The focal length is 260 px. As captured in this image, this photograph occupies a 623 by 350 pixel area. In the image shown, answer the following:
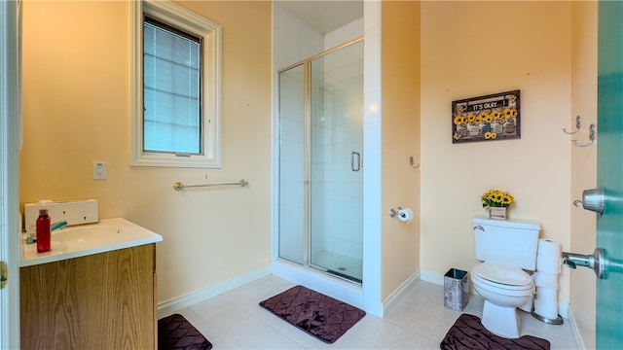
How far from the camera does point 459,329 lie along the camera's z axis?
1.78 m

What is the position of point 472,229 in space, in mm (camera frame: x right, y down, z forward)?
(1454, 496, 2318)

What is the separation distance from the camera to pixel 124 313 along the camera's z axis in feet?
3.94

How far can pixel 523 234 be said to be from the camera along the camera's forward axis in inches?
75.9

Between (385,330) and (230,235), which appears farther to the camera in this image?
(230,235)

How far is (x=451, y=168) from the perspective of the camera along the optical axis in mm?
2436

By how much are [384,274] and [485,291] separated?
2.16ft

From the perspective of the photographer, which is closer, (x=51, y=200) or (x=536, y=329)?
(x=51, y=200)

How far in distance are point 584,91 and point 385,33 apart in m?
1.30

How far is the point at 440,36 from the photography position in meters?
2.49

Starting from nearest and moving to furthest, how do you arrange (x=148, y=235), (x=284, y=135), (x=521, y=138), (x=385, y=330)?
(x=148, y=235) → (x=385, y=330) → (x=521, y=138) → (x=284, y=135)

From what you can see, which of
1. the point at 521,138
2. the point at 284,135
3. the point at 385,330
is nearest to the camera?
the point at 385,330

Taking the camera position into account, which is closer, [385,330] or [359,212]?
[385,330]

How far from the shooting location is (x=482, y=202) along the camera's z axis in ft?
7.40

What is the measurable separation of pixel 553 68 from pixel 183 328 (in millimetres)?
3333

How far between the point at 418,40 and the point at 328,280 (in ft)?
8.06

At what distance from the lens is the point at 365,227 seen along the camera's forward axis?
2025 millimetres

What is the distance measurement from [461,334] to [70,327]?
2149 mm

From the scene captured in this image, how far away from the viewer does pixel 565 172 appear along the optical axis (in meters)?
1.95

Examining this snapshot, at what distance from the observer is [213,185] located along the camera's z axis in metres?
2.21

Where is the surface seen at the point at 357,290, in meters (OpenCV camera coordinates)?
(0.37, 0.93, 2.07)

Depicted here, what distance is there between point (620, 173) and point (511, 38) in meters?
2.25

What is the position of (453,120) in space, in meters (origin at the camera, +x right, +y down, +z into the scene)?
(1.32, -0.51, 2.40)
